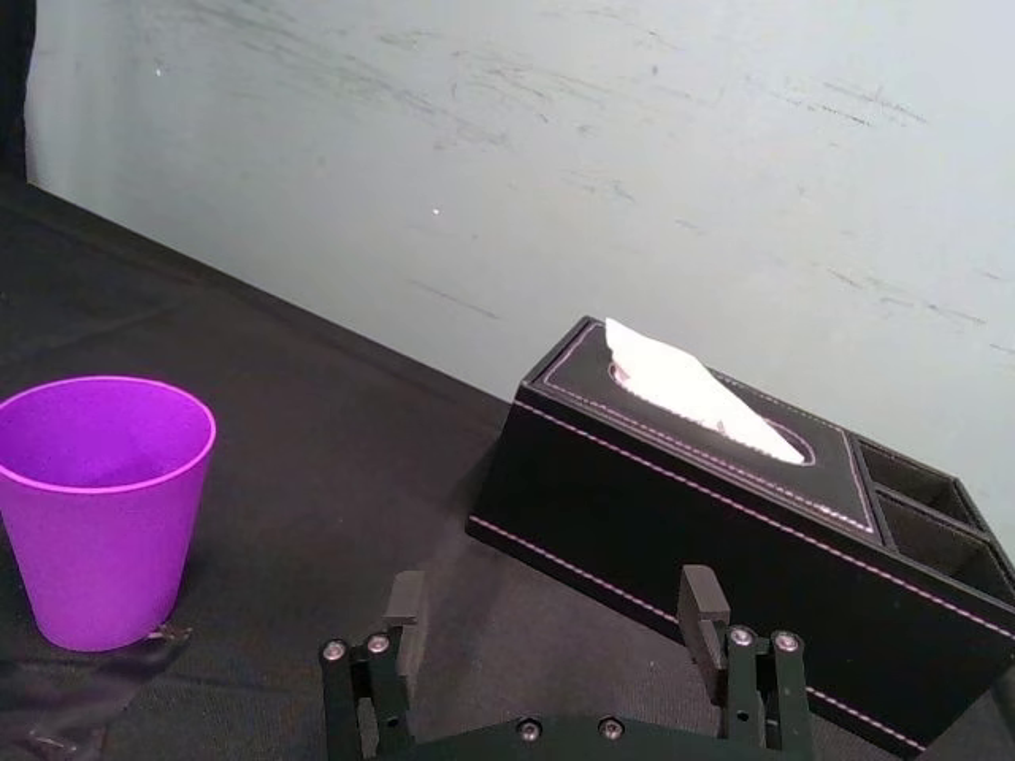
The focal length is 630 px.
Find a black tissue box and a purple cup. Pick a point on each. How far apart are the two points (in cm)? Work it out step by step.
Black tissue box: pixel (716, 516), depth ~ 27.9 cm
Purple cup: pixel (103, 506), depth ~ 17.8 cm
Offset across the image ~ 20.9 cm
Depth offset = 27.9 - 17.8 = 10.1 cm
Straight-line distance = sqrt(offset across the image**2 + depth offset**2) = sqrt(20.9**2 + 10.1**2) = 23.2 cm
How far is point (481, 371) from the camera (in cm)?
75.7
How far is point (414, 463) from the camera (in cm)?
37.0
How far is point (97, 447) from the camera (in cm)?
22.8
